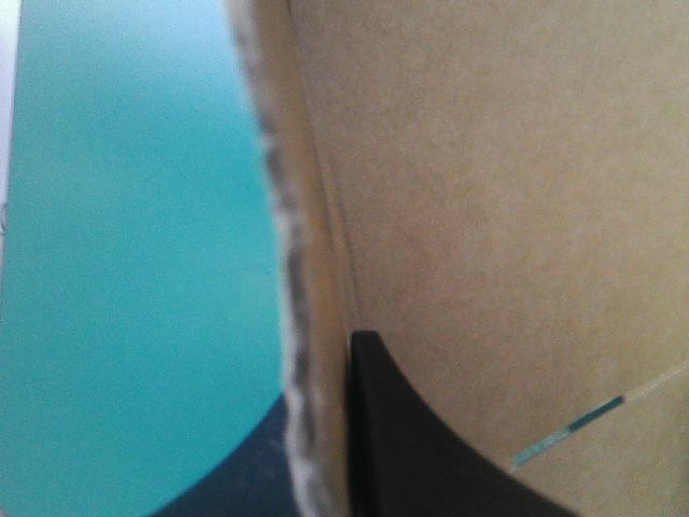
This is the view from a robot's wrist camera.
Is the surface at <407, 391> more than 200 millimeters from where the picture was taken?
No.
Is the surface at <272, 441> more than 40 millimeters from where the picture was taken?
Yes.
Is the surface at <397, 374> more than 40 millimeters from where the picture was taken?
Yes.
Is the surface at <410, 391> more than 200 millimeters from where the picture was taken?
No.
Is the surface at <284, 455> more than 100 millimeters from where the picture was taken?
No.
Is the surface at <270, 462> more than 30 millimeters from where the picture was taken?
Yes.
